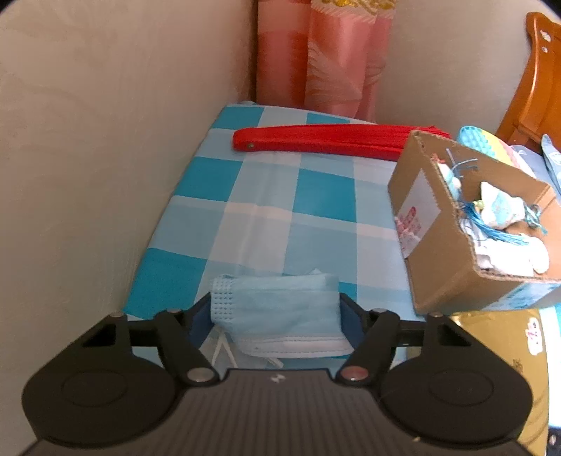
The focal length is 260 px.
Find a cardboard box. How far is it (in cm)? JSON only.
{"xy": [447, 281], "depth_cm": 13.4}
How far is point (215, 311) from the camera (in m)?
0.12
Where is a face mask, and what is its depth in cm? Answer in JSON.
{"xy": [271, 317], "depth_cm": 12.3}
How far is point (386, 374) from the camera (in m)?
0.06
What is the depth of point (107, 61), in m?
0.10
